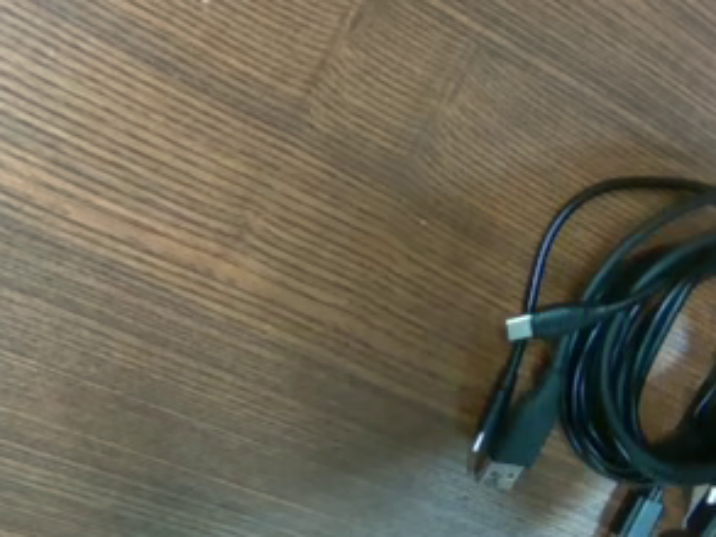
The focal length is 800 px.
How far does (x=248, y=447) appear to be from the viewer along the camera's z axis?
0.233m

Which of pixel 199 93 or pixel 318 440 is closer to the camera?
pixel 199 93

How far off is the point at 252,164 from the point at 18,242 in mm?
65

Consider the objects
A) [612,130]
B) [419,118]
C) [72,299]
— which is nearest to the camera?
[72,299]

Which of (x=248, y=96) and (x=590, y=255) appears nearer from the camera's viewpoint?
(x=248, y=96)

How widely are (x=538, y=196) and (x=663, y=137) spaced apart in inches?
1.88

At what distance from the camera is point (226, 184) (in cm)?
21.4

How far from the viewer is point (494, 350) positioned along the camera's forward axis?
258mm

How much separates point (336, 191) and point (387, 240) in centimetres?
2.2

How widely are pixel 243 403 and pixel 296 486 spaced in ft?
0.110

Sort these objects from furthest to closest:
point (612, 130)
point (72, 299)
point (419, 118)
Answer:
point (612, 130) → point (419, 118) → point (72, 299)

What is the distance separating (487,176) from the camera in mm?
244

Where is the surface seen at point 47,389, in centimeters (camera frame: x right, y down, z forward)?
(-8.4, 3.3, 20.7)

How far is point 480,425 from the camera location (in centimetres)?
26.1

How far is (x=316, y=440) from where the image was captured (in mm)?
241

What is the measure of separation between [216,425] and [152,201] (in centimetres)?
6.8

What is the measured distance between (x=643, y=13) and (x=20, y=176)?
7.44 inches

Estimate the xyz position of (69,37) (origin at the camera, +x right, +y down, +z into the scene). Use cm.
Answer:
(-7.2, -5.7, 19.1)

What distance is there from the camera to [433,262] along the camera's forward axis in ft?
0.798

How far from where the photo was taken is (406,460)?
0.255 meters

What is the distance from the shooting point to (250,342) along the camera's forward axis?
0.226 m

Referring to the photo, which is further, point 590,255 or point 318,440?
point 590,255

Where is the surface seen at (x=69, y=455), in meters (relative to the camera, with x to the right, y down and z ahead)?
(-0.081, 0.052, 0.213)
